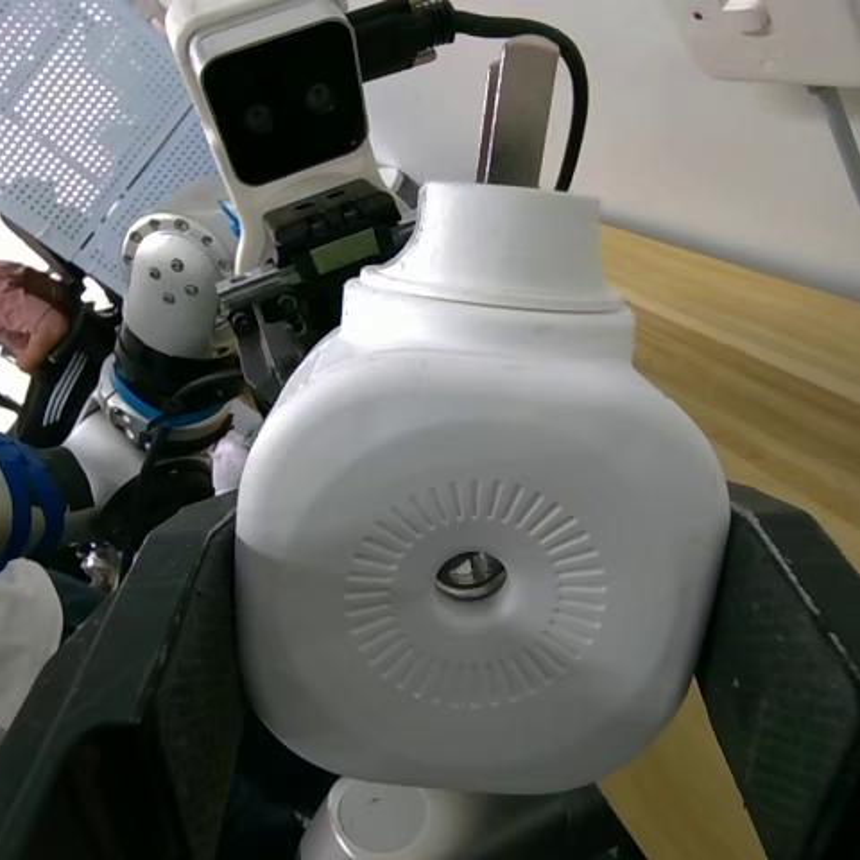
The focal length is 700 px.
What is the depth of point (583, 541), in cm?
7.8
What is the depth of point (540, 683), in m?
0.083
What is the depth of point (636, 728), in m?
0.084
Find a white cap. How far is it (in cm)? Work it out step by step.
Position in the image: (498, 246)
Edge pixels: (489, 305), (504, 186)
Span in the image = √((504 - 489)² + (305 - 186)²) = 120 px
Actual span ≈ 1.3 cm
Depth = focal length × actual span / span in the image = 700 × 1.3 / 120 = 7.6 cm
